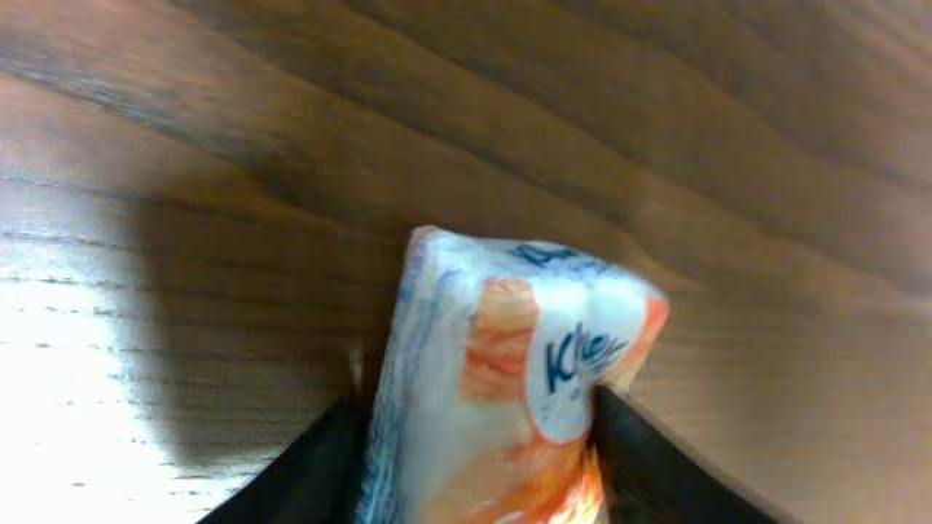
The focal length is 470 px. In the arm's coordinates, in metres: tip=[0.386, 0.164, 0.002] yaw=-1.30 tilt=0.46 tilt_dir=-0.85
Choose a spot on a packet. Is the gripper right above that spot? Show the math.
Packet: at (526, 325)
Going straight down, the gripper lands at: (460, 433)
Error right in the image: about 0.003 m
Error up in the image: about 0.029 m
Image right, in the arm's axes = (cos(yaw), sin(yaw)) = (cos(-1.30), sin(-1.30)) = (0.267, -0.964)
Image up, in the arm's axes = (-sin(yaw), cos(yaw)) = (0.964, 0.267)
Move = error right * image right + error up * image up = 0.003 * (0.267, -0.964) + 0.029 * (0.964, 0.267) = (0.029, 0.005) m
Goal = tip + move = (0.386, 0.164) + (0.029, 0.005) = (0.415, 0.169) m
Distance to move = sqrt(0.029^2 + 0.005^2) = 0.029 m
Lined up (within 0.02 m)? 0.029 >= 0.02, so no
